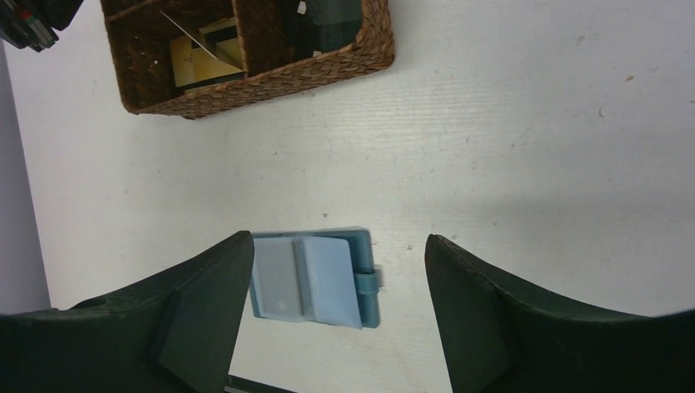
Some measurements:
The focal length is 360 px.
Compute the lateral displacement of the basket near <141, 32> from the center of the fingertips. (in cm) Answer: 21.1cm to the left
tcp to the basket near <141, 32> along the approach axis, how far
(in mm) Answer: roughly 289mm
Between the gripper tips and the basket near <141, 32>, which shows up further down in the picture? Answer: the gripper tips
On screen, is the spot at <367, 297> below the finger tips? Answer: yes
